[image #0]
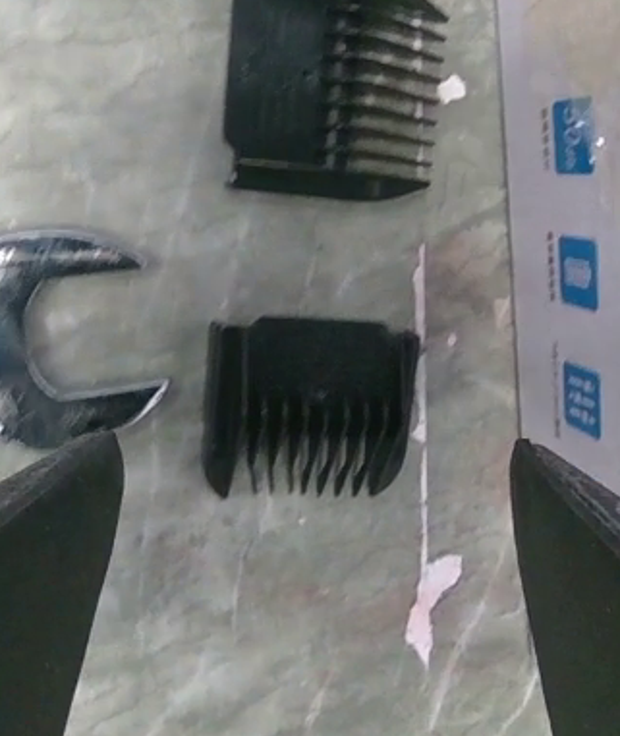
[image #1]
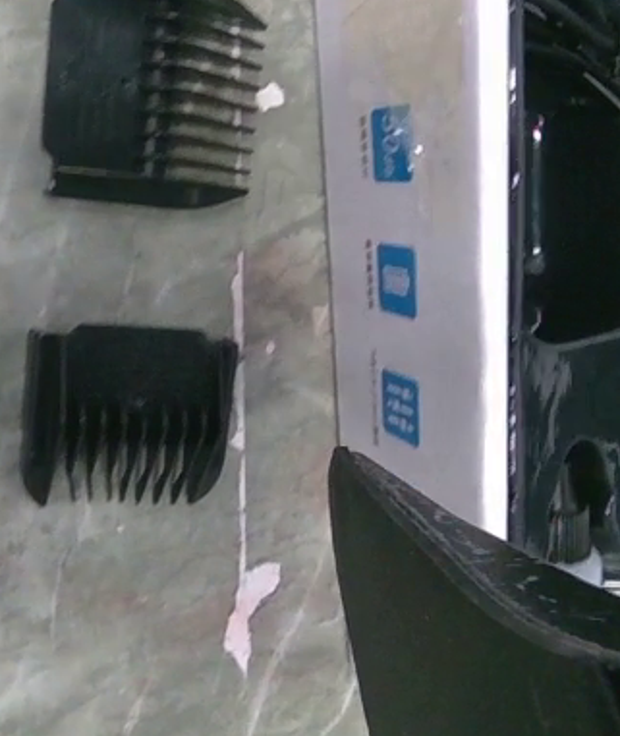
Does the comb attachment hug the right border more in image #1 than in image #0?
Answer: no
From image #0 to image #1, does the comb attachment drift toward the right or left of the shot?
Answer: left
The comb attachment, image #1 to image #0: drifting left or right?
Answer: right
